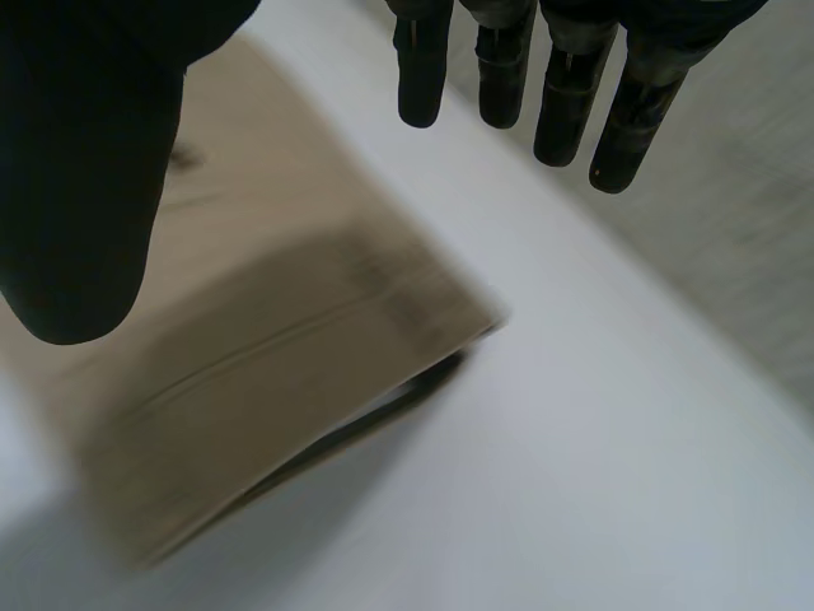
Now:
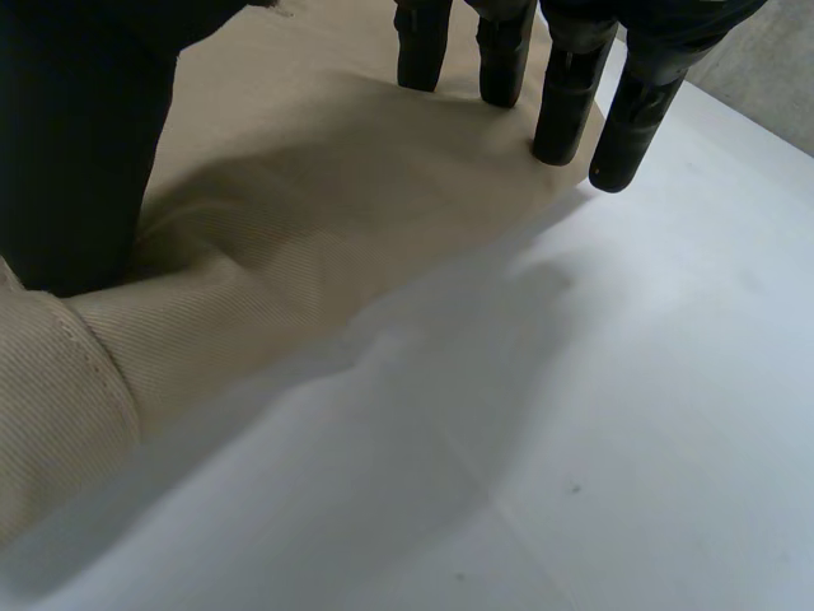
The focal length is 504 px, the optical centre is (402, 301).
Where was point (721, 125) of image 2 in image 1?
[457, 118]
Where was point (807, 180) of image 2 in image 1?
[507, 164]
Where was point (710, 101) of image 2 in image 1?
[455, 96]
